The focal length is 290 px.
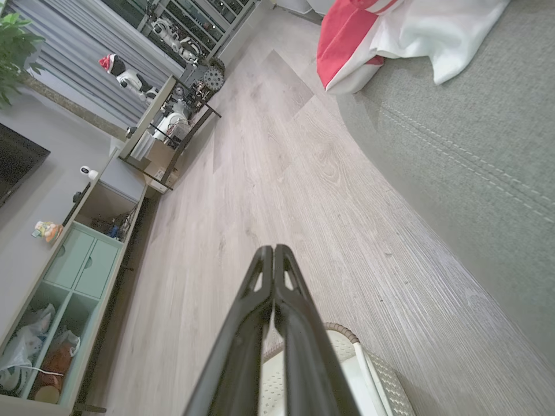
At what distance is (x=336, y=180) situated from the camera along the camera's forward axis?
2.854ft

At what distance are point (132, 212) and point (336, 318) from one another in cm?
203.5

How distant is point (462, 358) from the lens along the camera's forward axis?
1.433 ft

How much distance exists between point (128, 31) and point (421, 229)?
380.7 centimetres

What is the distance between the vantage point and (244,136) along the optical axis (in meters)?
1.716

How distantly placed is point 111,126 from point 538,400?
10.577ft

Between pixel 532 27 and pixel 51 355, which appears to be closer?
pixel 532 27

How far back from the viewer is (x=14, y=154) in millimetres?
2103

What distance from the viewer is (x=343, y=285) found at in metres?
0.661

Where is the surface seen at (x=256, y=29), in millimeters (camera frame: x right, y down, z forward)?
(-237, -2016, 3230)

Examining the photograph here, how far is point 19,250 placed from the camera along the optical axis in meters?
1.737

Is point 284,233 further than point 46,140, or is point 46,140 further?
point 46,140

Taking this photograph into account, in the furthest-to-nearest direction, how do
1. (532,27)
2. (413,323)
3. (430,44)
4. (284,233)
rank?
(284,233)
(413,323)
(430,44)
(532,27)

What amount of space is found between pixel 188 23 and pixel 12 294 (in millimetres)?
3336

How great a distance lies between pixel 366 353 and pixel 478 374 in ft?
0.541

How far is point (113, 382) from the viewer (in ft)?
4.483

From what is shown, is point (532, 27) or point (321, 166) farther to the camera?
point (321, 166)

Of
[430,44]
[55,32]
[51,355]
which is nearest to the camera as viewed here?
[430,44]

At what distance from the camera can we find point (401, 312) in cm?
53.9

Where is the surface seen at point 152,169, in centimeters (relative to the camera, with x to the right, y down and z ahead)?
(-101.5, -31.0, 232.2)

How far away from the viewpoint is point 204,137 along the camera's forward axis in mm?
2478

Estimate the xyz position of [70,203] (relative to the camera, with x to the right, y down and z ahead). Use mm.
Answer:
(-1628, -37, 2226)

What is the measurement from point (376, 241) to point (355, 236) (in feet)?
0.196
